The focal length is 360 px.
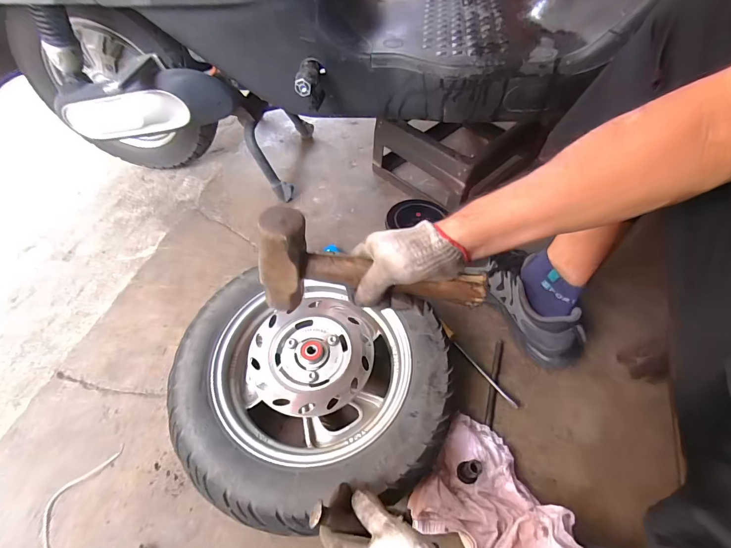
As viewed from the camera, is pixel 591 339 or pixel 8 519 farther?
pixel 591 339

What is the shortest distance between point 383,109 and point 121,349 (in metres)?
0.609

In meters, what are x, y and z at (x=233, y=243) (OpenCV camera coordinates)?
(-0.279, -0.065, 0.772)

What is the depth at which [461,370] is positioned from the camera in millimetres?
587

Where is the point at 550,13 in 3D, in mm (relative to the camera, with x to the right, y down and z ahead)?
(293, -414, 579)

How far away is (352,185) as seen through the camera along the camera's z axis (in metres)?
0.900

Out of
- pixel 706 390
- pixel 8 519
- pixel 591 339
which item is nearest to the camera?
pixel 706 390

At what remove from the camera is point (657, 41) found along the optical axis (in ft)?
1.265

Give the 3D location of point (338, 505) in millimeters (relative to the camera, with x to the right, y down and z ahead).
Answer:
(-28, 240, 377)

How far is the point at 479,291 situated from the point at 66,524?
0.601m

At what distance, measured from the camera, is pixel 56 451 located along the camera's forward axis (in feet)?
1.715

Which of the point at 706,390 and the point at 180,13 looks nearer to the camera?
the point at 706,390

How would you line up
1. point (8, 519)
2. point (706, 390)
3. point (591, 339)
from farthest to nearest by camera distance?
point (591, 339), point (8, 519), point (706, 390)

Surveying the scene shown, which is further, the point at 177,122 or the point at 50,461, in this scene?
the point at 177,122

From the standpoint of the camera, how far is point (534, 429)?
0.546 m

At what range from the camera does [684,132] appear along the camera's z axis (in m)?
0.283

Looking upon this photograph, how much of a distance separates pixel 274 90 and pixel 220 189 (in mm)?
315

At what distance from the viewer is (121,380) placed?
588mm

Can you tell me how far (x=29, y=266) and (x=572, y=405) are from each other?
1100mm

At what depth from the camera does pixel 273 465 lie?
0.429 m

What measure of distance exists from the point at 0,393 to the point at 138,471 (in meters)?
0.295

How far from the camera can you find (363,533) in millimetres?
355

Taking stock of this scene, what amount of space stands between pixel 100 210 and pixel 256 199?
40.3 cm
